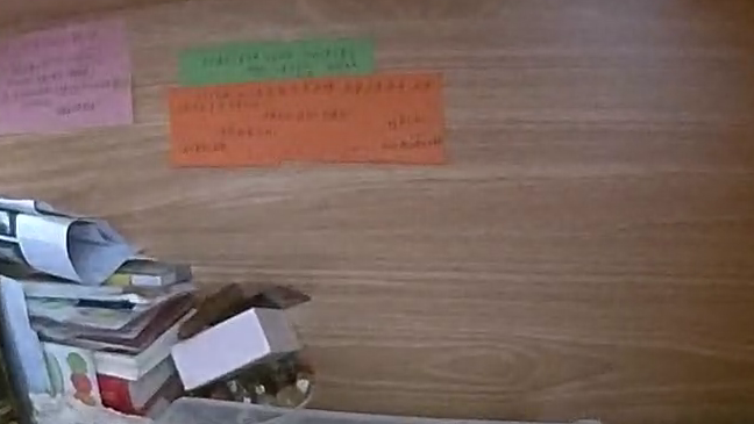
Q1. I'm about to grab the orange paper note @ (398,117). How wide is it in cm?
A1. 5.9 cm

